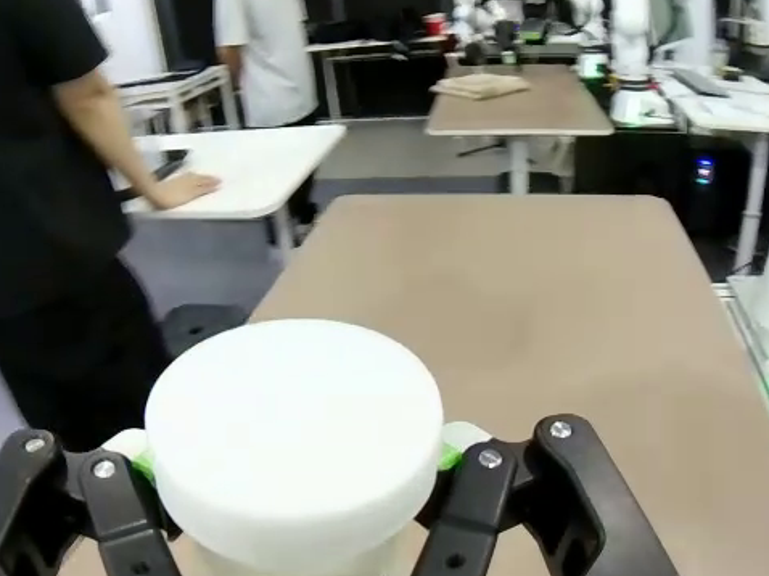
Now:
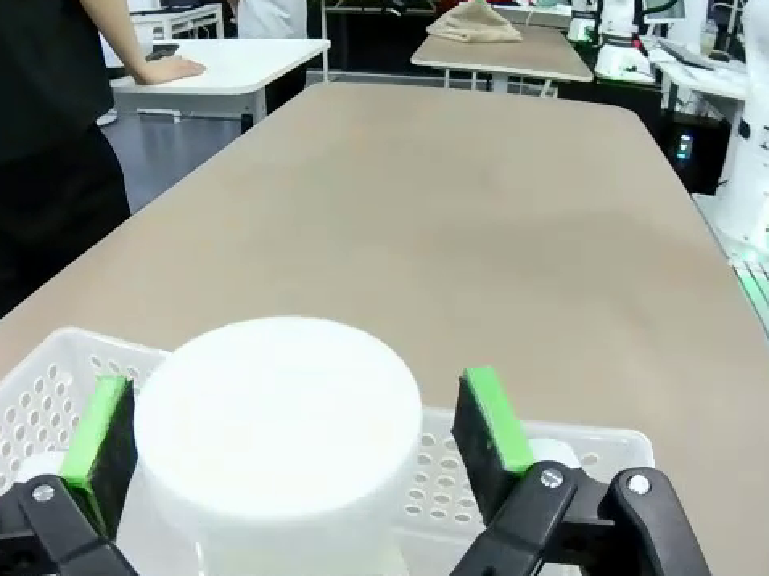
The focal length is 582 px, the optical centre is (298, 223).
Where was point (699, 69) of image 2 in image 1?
[714, 99]
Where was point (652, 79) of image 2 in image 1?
[671, 121]
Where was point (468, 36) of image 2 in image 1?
[481, 92]
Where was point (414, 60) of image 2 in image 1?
[428, 130]
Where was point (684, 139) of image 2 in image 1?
[704, 163]
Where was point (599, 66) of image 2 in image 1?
[616, 112]
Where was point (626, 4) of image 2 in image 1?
[637, 45]
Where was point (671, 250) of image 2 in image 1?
[715, 416]
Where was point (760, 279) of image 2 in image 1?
out of view
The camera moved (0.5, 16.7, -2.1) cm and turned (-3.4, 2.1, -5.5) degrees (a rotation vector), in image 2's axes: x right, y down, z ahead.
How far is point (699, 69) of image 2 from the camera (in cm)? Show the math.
Same point in image 1: (714, 99)
Lens distortion: too large to triangulate
Estimated depth ≈ 175.9 cm
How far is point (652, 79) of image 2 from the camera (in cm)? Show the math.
Same point in image 1: (671, 121)
Lens distortion: too large to triangulate
Estimated depth ≈ 170.2 cm
